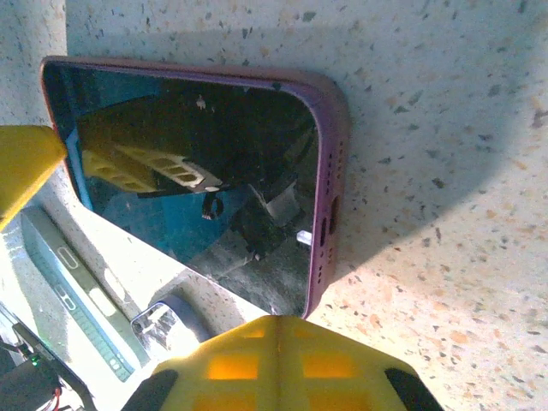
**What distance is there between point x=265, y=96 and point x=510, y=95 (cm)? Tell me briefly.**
The direct distance between point x=265, y=96 and point x=510, y=95 works out to 5.3 centimeters.

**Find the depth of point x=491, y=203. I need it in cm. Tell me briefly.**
From the viewpoint of this photo, point x=491, y=203 is 7.6 centimeters away.

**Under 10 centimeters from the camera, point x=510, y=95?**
Yes

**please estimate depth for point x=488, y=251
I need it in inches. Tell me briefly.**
The z-distance from the camera to point x=488, y=251 is 3.2 inches.

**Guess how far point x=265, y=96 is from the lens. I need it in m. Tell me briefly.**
Point x=265, y=96 appears at a camera distance of 0.084 meters.

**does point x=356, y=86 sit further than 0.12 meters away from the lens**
No

